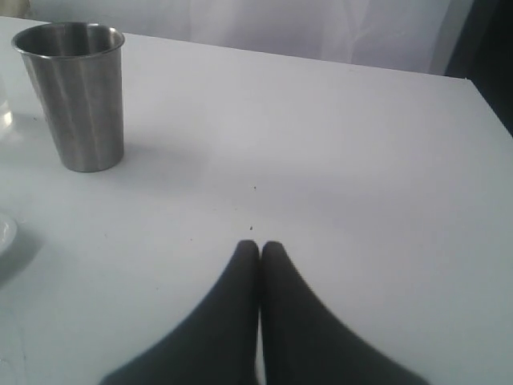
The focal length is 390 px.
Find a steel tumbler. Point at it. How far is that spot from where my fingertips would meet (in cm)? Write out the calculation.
Where the fingertips would meet: pixel (260, 286), depth: about 12.0 cm
Steel tumbler: pixel (76, 96), depth: about 33.8 cm
Ahead = object depth - fingertip depth = 33.8 - 12.0 = 21.8 cm
Right of the fingertips: about -15.3 cm
Down from the fingertips: about -10.1 cm
Distance = sqrt(ahead^2 + right^2 + down^2) = sqrt(21.8^2 + (-15.3)^2 + (-10.1)^2) = 28.5 cm
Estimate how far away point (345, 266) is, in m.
0.33
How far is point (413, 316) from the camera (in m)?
0.29
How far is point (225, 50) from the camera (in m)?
0.71
